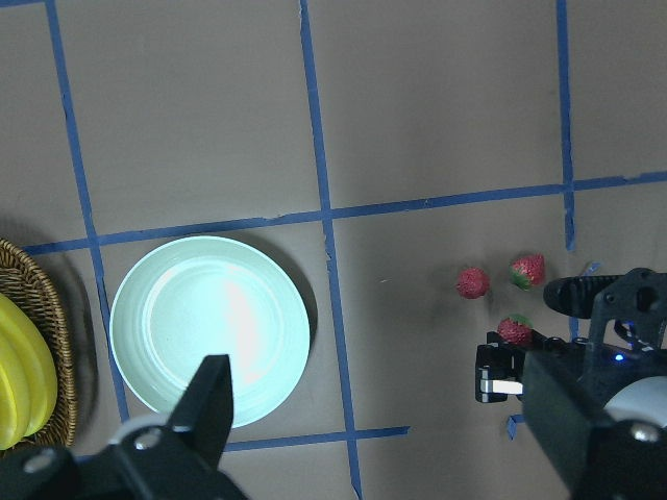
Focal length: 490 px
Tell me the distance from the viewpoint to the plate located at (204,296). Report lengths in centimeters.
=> Around 49.3 cm
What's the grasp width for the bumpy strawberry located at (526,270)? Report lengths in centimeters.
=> Around 3.0 cm
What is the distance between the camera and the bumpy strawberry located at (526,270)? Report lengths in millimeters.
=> Around 462 mm
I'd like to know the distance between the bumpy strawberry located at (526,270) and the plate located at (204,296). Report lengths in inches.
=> Around 12.5 in
